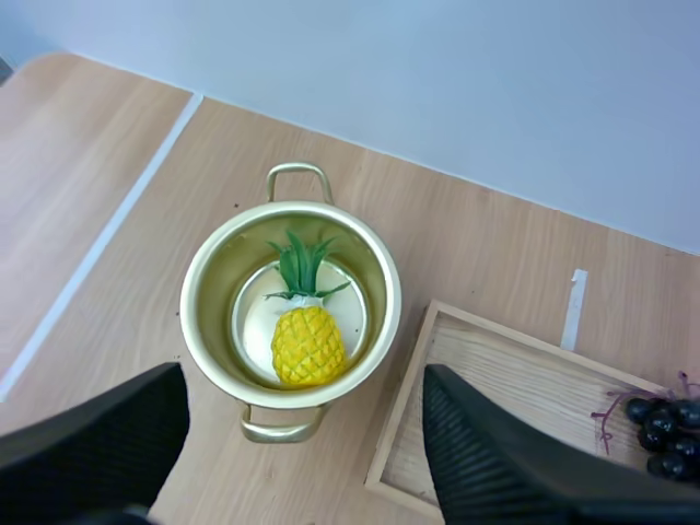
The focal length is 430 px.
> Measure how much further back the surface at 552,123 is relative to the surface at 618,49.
7.1 cm.
